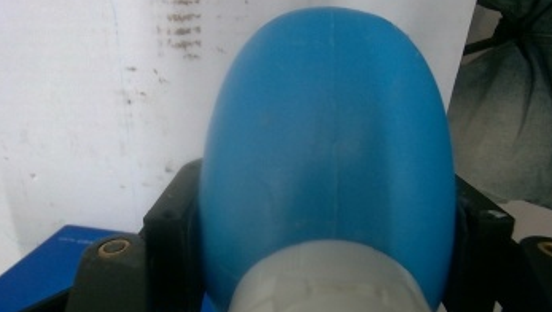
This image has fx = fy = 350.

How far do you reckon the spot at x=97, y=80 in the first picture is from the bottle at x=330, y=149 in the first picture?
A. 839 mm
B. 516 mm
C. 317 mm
C
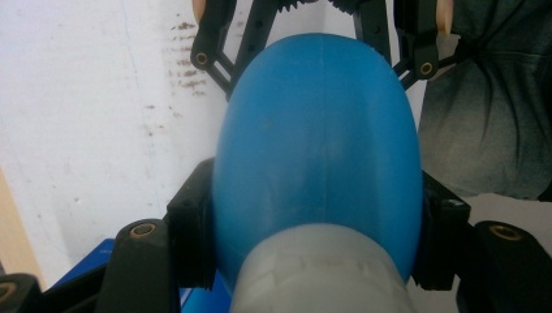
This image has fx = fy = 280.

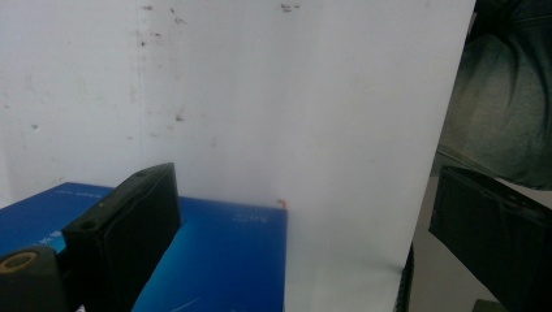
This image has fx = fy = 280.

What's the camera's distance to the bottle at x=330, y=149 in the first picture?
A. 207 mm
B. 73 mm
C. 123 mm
B
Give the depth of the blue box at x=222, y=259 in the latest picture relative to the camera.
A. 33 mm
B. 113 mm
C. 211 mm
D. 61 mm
C
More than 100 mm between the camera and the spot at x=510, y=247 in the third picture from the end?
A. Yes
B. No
B
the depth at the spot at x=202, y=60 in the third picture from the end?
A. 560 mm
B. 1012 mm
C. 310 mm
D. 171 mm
C
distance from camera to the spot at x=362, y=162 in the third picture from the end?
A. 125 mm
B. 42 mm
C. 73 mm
C
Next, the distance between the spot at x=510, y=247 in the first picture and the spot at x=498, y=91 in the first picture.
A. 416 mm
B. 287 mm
A
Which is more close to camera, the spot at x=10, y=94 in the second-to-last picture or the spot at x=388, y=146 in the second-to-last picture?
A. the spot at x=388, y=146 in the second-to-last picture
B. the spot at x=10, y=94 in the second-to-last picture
A
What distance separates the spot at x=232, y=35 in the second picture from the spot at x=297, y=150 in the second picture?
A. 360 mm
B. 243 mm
B
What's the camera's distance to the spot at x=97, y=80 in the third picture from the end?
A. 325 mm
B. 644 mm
A
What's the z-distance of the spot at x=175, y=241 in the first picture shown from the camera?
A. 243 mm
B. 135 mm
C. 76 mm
C
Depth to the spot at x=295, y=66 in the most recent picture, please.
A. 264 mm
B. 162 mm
A
